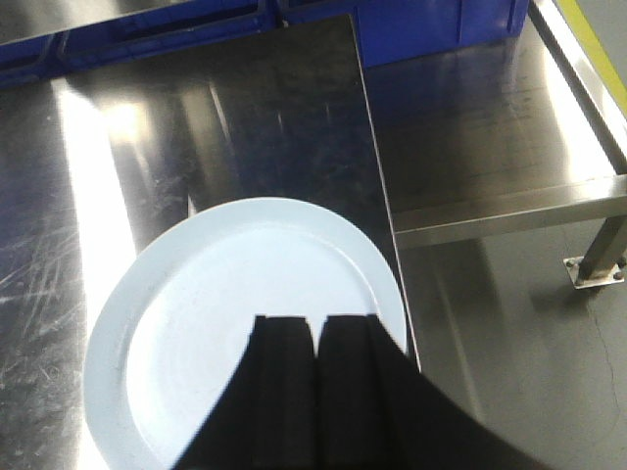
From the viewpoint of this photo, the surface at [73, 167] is 16.3 inches away.
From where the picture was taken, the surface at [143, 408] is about 10.9 inches away.
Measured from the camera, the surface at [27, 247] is 14.5 inches away.
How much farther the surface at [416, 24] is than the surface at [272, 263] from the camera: 27.2 inches.
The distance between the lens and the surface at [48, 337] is 12.5 inches.
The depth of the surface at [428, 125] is 37.5 inches.
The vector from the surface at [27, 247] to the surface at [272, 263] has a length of 7.7 inches.
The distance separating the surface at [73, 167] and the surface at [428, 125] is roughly 27.6 inches.
